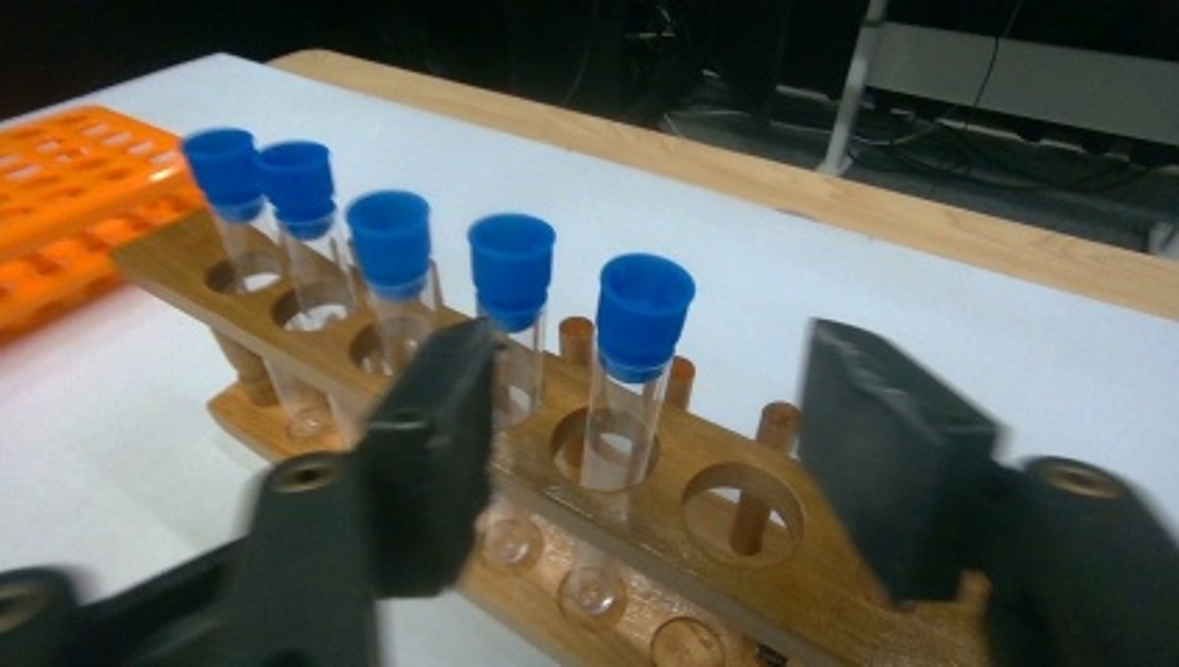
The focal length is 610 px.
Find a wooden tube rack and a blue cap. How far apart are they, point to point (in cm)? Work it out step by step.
Wooden tube rack: pixel (721, 604), depth ≈ 10.6 cm
Blue cap: pixel (510, 237), depth ≈ 11.6 cm
Offset in the image plane ≈ 7.7 cm
Depth offset = 11.6 − 10.6 = 1.0 cm
Total distance = √(offset in the image plane² + depth offset²) = √(7.7² + 1.0²) = 7.8 cm
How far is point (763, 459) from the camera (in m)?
0.124
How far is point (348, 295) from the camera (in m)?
0.162
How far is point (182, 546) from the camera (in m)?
0.203
